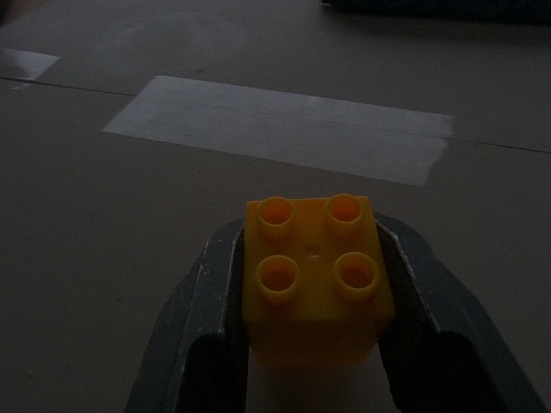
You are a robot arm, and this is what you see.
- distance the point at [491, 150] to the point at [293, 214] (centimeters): 14
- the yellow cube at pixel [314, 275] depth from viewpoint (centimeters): 7
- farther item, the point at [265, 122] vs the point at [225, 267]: point at [265, 122]
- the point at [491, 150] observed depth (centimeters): 17
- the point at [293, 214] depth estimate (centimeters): 8
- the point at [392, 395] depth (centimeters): 7
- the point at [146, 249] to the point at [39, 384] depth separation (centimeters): 3
